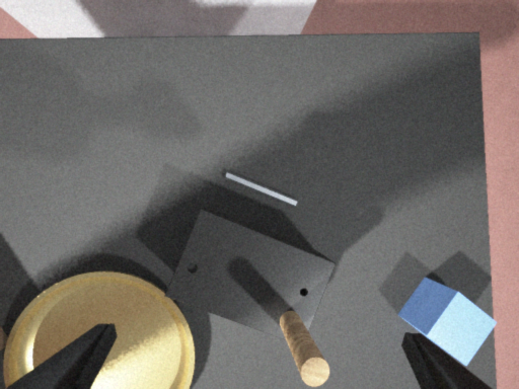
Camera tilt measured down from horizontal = 84°
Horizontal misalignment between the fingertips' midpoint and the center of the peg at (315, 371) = 5 centimetres
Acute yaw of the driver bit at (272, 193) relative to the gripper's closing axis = 21°
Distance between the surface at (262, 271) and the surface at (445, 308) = 15 centimetres
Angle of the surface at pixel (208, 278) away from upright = 90°
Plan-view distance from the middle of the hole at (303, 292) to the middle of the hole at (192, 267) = 8 centimetres
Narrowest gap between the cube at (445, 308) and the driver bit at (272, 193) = 14 centimetres
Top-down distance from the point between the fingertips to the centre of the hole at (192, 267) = 3 centimetres
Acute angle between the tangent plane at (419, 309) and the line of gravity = 0°
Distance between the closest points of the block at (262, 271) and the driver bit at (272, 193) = 3 centimetres
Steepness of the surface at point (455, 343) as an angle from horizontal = 0°
